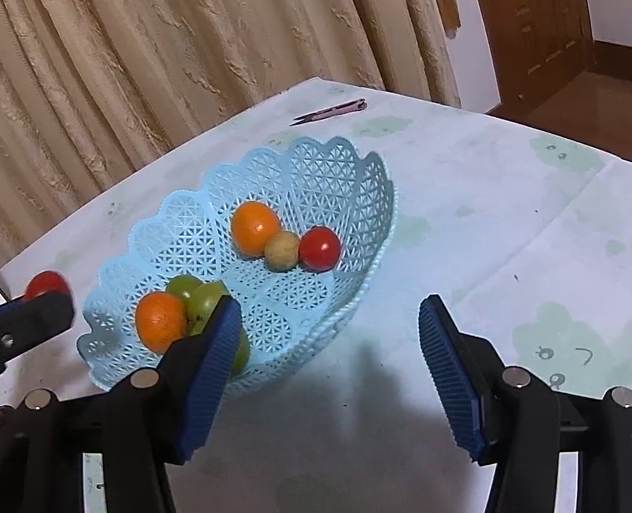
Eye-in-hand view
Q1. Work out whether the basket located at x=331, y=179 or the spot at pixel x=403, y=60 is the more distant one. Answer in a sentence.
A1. Comparing the spot at pixel x=403, y=60 and the basket located at x=331, y=179, the more distant object is the spot at pixel x=403, y=60.

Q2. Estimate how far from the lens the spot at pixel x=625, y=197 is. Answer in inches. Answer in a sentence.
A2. The camera is separated from the spot at pixel x=625, y=197 by 7.0 inches.

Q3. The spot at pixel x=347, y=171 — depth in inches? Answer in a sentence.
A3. The estimated depth of the spot at pixel x=347, y=171 from the camera is 9.6 inches.

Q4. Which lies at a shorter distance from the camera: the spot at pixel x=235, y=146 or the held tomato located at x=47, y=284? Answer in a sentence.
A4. For the spot at pixel x=235, y=146 versus the held tomato located at x=47, y=284, closer to the camera is the held tomato located at x=47, y=284.

